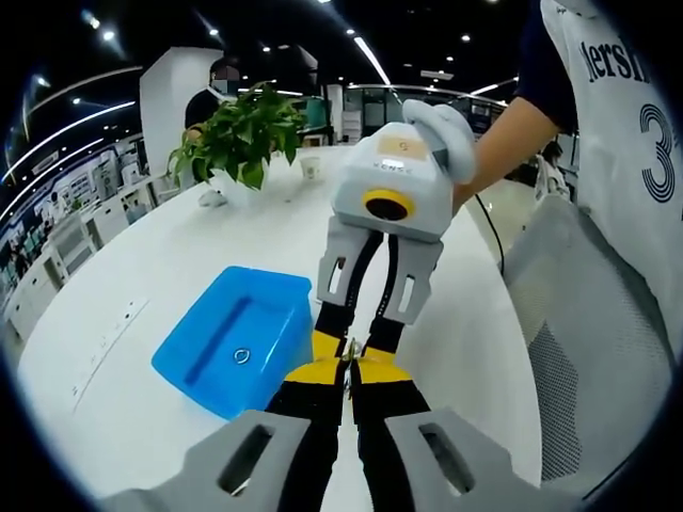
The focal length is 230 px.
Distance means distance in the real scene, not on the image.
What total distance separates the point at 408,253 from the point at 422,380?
0.132m

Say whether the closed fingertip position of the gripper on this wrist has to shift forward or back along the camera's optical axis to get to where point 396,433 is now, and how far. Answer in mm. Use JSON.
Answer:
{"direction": "back", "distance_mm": 70}

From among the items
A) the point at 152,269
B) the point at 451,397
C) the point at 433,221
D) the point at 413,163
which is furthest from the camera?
the point at 152,269

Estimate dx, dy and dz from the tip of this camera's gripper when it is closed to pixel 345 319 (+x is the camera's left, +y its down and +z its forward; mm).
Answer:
(3, -16, 35)

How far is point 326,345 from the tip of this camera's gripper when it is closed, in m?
0.035

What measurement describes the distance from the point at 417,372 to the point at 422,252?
129mm

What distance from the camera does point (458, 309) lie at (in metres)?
0.259

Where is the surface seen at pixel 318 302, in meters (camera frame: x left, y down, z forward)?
(0.034, 0.058, 0.285)

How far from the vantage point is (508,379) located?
166 mm

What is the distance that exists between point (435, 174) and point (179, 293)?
0.386m

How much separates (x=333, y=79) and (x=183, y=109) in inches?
163.18

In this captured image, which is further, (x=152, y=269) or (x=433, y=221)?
(x=152, y=269)

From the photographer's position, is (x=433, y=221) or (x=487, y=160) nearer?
(x=433, y=221)

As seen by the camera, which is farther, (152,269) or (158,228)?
(158,228)

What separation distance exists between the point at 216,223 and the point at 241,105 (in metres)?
0.327

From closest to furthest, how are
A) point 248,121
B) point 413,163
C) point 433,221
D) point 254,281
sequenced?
1. point 413,163
2. point 433,221
3. point 254,281
4. point 248,121

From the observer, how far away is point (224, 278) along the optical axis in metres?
0.253

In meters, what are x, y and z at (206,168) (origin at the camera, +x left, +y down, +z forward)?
(0.373, -0.240, 0.488)

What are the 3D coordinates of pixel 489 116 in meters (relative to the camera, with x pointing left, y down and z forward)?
(-3.761, -3.665, 4.127)

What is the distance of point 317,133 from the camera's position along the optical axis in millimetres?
1595

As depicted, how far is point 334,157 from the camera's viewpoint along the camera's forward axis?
113.4 centimetres

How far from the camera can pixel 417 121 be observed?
0.111m

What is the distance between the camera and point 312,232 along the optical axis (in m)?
0.441

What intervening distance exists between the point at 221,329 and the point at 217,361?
0.046 metres

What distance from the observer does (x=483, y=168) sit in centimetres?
18.5

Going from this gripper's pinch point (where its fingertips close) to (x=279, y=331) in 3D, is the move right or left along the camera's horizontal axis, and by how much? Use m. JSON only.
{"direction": "left", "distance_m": 0.080}

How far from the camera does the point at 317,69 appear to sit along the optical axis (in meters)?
1.376
